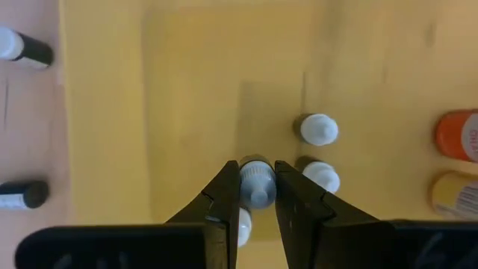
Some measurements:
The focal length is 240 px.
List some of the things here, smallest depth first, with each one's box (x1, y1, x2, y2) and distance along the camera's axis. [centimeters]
1. orange bottle: [435, 110, 478, 162], 14.8 cm
2. yellow bottle: [430, 171, 478, 220], 14.9 cm

